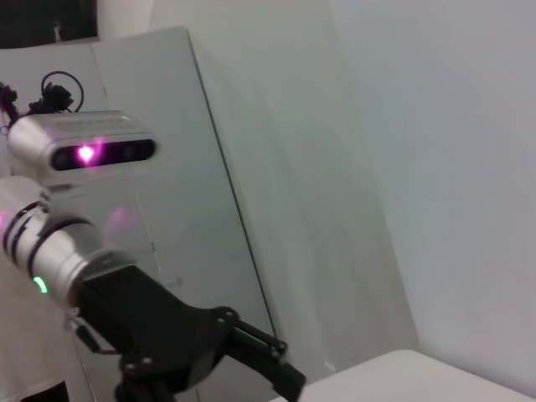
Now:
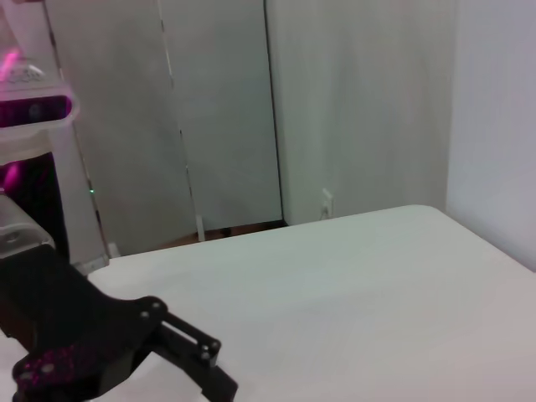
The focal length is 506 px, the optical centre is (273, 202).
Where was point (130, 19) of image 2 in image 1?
[124, 246]
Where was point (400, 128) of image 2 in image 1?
[374, 289]
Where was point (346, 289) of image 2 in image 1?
out of view
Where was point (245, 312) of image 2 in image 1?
out of view
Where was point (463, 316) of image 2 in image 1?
out of view
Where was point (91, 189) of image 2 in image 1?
out of view
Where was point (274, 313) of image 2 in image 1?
out of view
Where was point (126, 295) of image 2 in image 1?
out of view
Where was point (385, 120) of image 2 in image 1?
[360, 284]
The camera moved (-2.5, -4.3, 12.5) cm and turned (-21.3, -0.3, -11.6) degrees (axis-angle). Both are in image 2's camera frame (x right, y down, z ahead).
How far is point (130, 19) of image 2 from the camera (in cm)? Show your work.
Same point in image 1: (124, 246)
Lens distortion: small
With the camera's turn undone = (124, 246) rotated by (21.3, 0.3, 11.6) degrees = (133, 22)
Parallax in x = 133 − 130 = 3 px, too small to triangulate
Estimated depth ≈ 171.6 cm
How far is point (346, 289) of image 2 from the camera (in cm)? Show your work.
Same point in image 1: out of view, so can't triangulate
Estimated depth ≈ 56.0 cm
